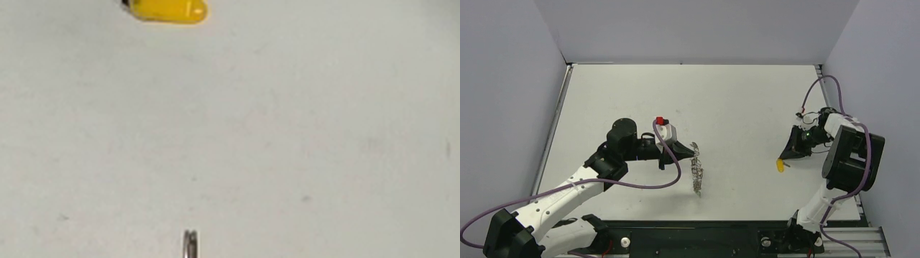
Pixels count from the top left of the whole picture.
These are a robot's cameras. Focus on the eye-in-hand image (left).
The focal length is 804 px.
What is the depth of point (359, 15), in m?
0.512
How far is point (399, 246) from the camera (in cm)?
42.3
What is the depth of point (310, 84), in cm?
48.2
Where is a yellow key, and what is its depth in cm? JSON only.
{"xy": [167, 4], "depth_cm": 50.7}
